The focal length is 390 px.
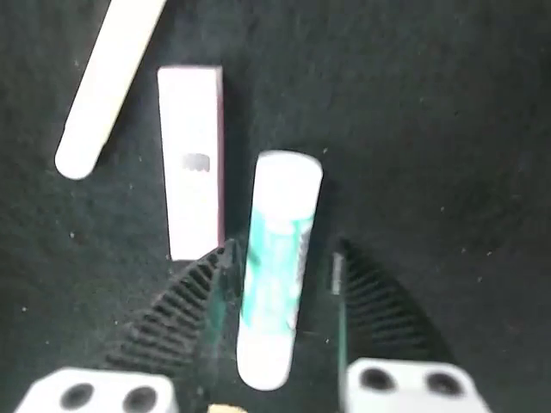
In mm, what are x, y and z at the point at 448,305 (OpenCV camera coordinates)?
(71, 41, 155)

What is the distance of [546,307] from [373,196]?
0.284 ft

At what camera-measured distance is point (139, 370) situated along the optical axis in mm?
84

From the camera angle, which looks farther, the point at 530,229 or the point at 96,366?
the point at 530,229

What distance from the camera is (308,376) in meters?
0.173

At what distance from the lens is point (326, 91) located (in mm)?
125

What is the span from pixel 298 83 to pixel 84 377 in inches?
3.85

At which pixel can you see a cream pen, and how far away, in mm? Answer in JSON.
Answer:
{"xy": [108, 86], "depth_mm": 120}

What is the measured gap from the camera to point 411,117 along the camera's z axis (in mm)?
127

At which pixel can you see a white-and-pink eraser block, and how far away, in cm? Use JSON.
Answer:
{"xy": [191, 158], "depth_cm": 11.9}

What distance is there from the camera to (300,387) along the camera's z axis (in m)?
0.176

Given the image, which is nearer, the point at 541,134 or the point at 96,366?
the point at 96,366

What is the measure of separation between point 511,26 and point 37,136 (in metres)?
0.155

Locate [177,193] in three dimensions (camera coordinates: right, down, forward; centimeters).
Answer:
(-2.9, -0.3, 12.3)

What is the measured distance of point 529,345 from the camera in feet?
0.532

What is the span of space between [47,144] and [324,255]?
0.105m

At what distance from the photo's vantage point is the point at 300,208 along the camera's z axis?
12.2 cm

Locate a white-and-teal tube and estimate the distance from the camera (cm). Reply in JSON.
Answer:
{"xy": [275, 259], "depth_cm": 12.8}

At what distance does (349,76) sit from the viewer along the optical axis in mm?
123

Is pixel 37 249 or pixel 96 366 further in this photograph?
pixel 37 249
